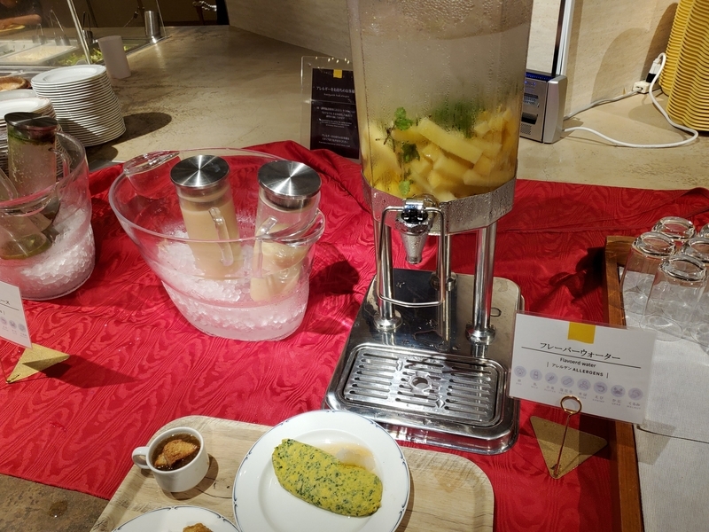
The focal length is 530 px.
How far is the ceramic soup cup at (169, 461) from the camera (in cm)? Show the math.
Edge pixels: (138, 467), (198, 432)
Actual span ≈ 8.5 cm
Apparent span = √((198 − 138)² + (467 − 432)²) = 69 px
Depth = focal length × actual span ÷ apparent span = 530 × 8.5 ÷ 69 = 65.3 cm
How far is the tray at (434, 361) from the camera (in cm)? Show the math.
Edge pixels: (322, 405), (519, 405)
Actual span ≈ 30.0 cm
Apparent span = 519 − 322 = 197 px
Depth = focal length × actual span ÷ apparent span = 530 × 30.0 ÷ 197 = 80.7 cm
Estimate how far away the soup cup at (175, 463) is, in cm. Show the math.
Edge pixels: (141, 468), (200, 433)
Actual span ≈ 8.4 cm
Apparent span = √((200 − 141)² + (468 − 433)²) = 69 px
Depth = focal length × actual span ÷ apparent span = 530 × 8.4 ÷ 69 = 64.5 cm
